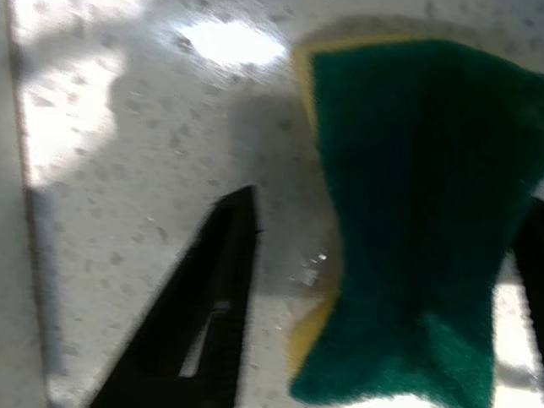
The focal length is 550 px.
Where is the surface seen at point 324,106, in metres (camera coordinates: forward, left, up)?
(0.106, -0.010, 0.019)

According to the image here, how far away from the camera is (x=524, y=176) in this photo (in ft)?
0.323

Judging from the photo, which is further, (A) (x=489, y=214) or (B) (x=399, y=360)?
(B) (x=399, y=360)

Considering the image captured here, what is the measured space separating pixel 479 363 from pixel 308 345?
0.046 metres

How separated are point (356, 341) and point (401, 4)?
0.077 metres

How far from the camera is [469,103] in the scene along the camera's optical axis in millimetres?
104

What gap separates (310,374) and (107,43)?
90 mm

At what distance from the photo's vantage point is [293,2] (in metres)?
0.119

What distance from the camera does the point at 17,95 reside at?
0.442 feet

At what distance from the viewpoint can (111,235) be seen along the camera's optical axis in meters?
0.148

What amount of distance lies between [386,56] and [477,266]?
46 mm

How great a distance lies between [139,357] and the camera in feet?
0.273

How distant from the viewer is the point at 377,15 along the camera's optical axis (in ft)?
0.384

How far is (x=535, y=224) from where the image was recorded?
10.4 cm

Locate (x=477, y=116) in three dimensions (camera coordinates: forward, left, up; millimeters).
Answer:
(103, -40, 17)

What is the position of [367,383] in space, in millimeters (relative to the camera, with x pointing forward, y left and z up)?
(141, -25, -47)

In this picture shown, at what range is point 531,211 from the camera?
106mm

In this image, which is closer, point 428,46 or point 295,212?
point 428,46

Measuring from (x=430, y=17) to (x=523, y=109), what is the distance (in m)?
0.031

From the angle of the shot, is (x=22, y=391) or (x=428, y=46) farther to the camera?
(x=22, y=391)

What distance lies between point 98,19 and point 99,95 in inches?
0.66
